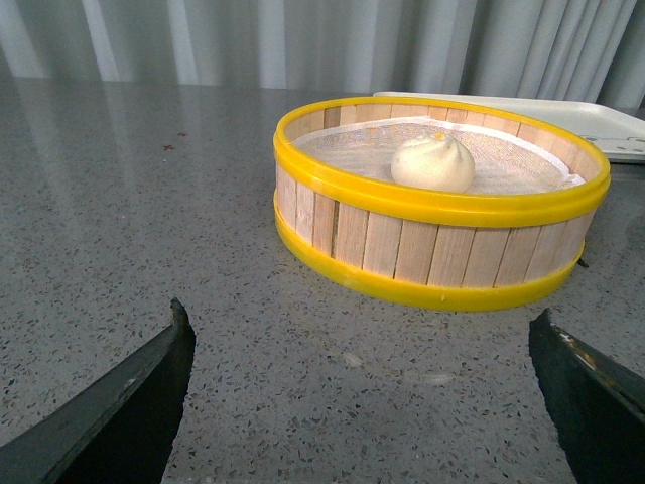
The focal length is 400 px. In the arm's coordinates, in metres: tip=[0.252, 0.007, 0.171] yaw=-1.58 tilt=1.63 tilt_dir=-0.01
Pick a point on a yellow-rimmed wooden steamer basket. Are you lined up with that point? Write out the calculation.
Yellow-rimmed wooden steamer basket: pixel (432, 247)
Going straight down, the gripper lands: below the picture
Offset right in the picture: about 0.046 m
Offset up in the picture: about 0.096 m
Picture right, in the arm's axes = (cos(yaw), sin(yaw)) = (cos(-1.58), sin(-1.58)) = (-0.009, -1.000)
Picture up, in the arm's axes = (-sin(yaw), cos(yaw)) = (1.000, -0.009)
Move = offset right * picture right + offset up * picture up = 0.046 * (-0.009, -1.000) + 0.096 * (1.000, -0.009) = (0.096, -0.047) m
New position = tip + move = (0.252, 0.007) + (0.096, -0.047) = (0.348, -0.040) m
Length of the move = sqrt(0.096^2 + (-0.047)^2) = 0.107 m
Lined up (within 0.02 m)? 0.107 >= 0.02, so no
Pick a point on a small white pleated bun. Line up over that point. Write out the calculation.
Small white pleated bun: pixel (432, 164)
Going straight down, the gripper lands: below the picture
Offset right in the picture: about 0.063 m
Offset up in the picture: about 0.176 m
Picture right, in the arm's axes = (cos(yaw), sin(yaw)) = (cos(-1.58), sin(-1.58)) = (-0.009, -1.000)
Picture up, in the arm's axes = (-sin(yaw), cos(yaw)) = (1.000, -0.009)
Move = offset right * picture right + offset up * picture up = 0.063 * (-0.009, -1.000) + 0.176 * (1.000, -0.009) = (0.175, -0.065) m
New position = tip + move = (0.252, 0.007) + (0.175, -0.065) = (0.427, -0.058) m
Length of the move = sqrt(0.175^2 + (-0.065)^2) = 0.187 m
Lined up before moving (within 0.02 m)? 0.187 >= 0.02, so no
